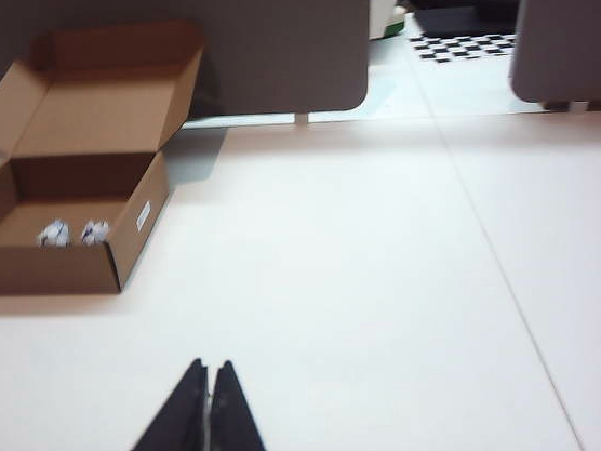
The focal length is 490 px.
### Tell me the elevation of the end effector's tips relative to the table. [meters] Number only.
0.235

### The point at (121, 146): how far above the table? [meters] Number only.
0.062

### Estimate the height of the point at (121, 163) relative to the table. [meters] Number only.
0.047

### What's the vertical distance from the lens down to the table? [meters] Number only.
0.315

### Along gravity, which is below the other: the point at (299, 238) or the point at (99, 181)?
point at (299, 238)

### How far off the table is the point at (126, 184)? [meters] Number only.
0.017

